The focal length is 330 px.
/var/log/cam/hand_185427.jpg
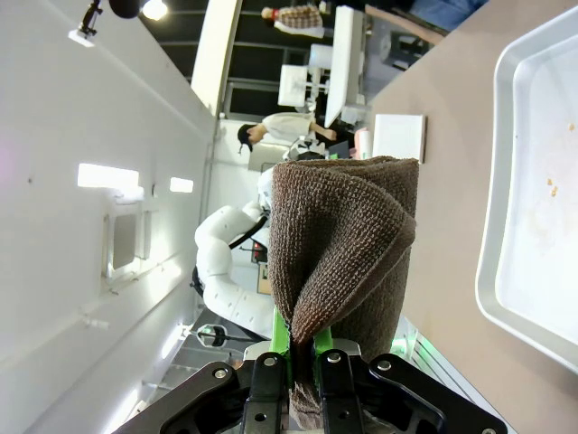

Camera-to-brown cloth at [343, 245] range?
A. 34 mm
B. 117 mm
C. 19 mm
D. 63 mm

B.

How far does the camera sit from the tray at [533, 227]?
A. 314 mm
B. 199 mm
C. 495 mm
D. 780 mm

A.

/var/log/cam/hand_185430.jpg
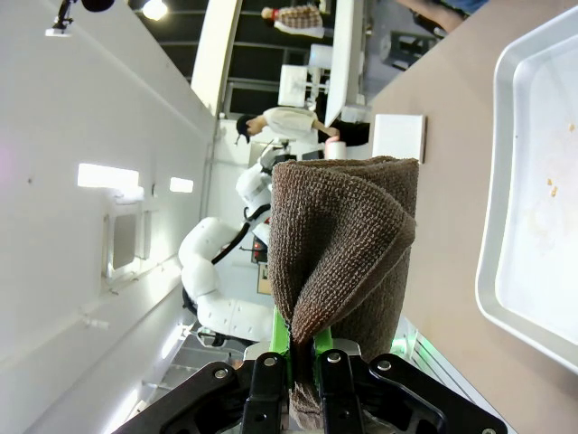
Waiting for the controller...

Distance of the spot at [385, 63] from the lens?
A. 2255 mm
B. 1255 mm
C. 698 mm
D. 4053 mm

A.

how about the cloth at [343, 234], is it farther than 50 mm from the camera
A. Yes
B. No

A.

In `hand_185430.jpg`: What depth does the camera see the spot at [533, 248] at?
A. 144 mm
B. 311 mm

B.

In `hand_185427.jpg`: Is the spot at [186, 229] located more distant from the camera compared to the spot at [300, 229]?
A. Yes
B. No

A.

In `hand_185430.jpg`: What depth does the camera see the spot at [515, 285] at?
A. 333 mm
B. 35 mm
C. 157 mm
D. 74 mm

A.

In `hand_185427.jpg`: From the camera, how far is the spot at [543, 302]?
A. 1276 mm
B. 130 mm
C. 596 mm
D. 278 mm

D.

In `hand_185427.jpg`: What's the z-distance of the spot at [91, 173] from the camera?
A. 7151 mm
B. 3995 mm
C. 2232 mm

C.

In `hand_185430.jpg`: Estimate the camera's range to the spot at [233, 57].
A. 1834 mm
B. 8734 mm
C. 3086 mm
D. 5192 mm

D.

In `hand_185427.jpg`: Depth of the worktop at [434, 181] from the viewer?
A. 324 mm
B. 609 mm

B.

